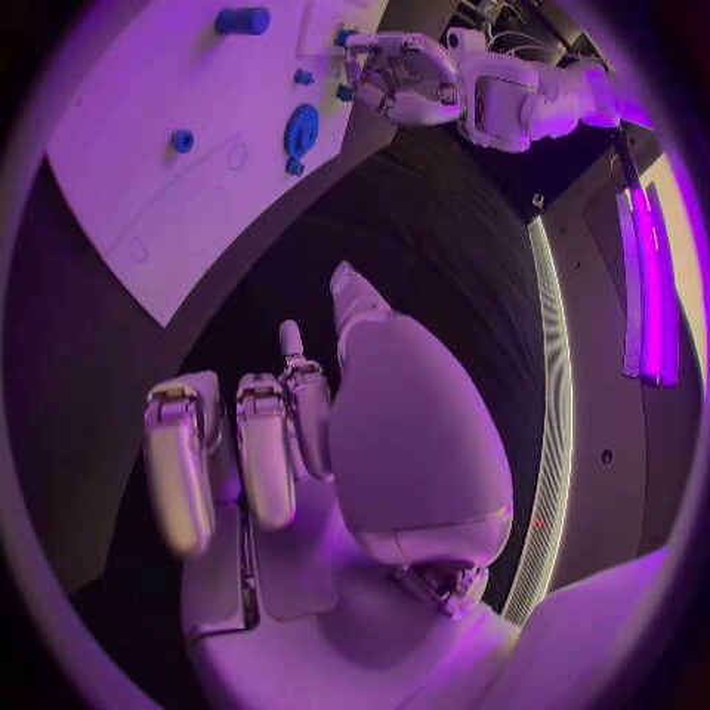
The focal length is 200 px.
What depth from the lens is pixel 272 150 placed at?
179 millimetres

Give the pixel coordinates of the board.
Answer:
(141, 164)

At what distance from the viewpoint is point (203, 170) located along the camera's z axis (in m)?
0.117

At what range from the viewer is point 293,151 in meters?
0.198

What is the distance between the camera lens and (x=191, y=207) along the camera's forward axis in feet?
0.422

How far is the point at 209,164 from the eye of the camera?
119 millimetres

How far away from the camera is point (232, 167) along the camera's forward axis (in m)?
0.146

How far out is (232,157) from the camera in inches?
5.39
